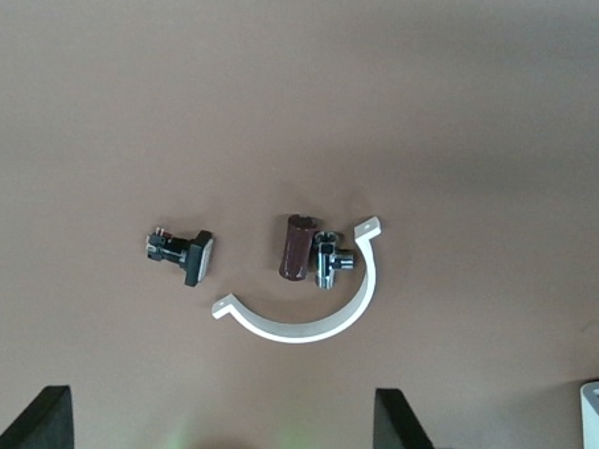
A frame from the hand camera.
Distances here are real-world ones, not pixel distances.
What distance separates point column 222, row 132 from point column 352, row 337? Answer: approximately 27.2 centimeters
Does point column 222, row 132 fall at a range of less than 30 centimeters from the camera? Answer: nope
Tell me how far into the scene point column 319, row 274 sits, measured from the camera. Answer: approximately 52.4 centimeters
